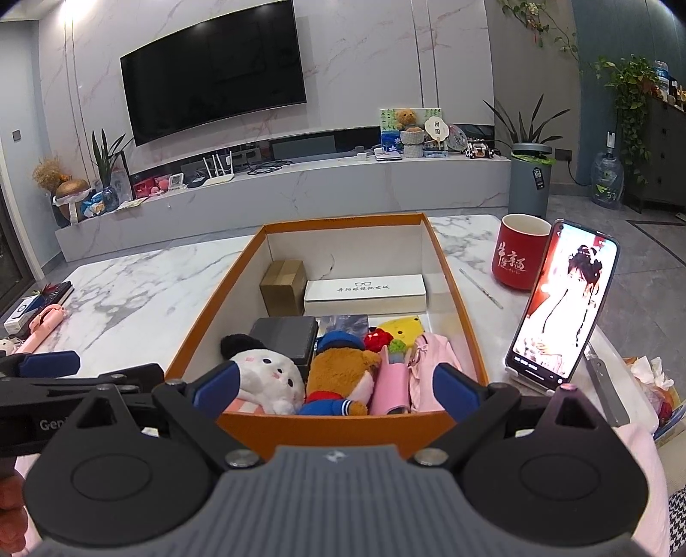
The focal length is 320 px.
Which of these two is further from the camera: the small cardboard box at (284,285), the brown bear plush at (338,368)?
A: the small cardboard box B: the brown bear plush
A: the small cardboard box
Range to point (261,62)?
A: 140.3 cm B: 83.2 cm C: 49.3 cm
A: 140.3 cm
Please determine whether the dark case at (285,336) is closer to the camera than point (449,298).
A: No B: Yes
A: No
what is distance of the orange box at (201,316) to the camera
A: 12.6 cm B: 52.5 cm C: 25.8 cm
C: 25.8 cm
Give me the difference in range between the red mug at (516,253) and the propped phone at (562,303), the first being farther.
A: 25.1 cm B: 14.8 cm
B: 14.8 cm
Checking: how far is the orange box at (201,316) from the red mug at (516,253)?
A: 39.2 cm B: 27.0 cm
A: 39.2 cm
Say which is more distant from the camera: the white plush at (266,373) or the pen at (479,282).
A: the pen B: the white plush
A: the pen
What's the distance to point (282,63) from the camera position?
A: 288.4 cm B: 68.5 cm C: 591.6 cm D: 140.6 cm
D: 140.6 cm
